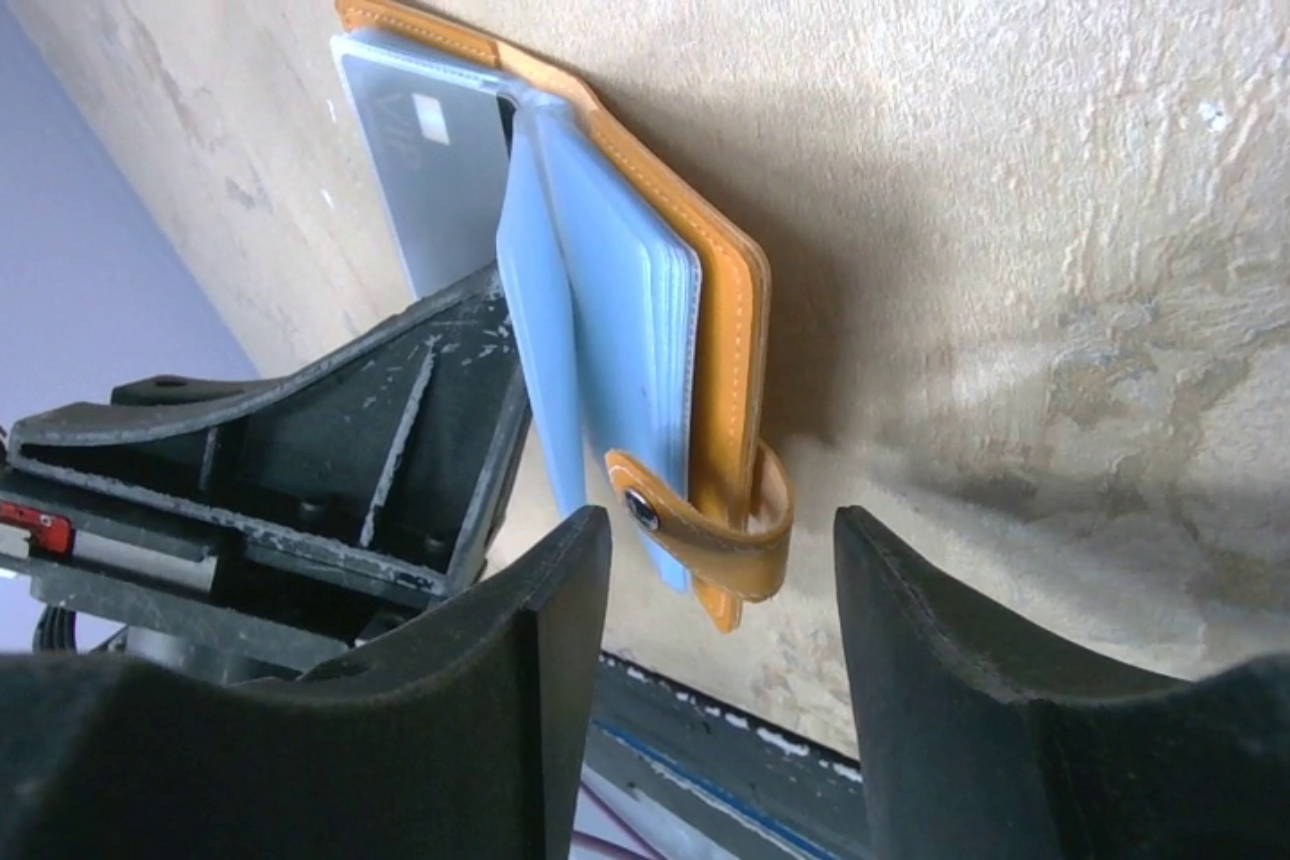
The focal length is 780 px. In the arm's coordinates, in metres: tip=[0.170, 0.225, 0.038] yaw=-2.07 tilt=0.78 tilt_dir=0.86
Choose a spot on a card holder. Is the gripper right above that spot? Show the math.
Card holder: at (722, 524)
Where the gripper would land: (720, 522)
Gap right in the picture ≈ 0.003 m
Gap up in the picture ≈ 0.004 m
Picture right, in the arm's axes = (cos(yaw), sin(yaw)) = (cos(-2.07), sin(-2.07)) = (-0.479, -0.878)
Picture up, in the arm's axes = (-sin(yaw), cos(yaw)) = (0.878, -0.479)
Move = gap right × picture right + gap up × picture up = 0.003 × (-0.479, -0.878) + 0.004 × (0.878, -0.479) = (0.002, -0.005) m
Target = tip + move = (0.170, 0.225) + (0.002, -0.005) = (0.172, 0.220) m
Distance to move = √(0.002² + (-0.005)²) = 0.005 m
Lined up (within 0.02 m)? 0.005 < 0.02, so yes
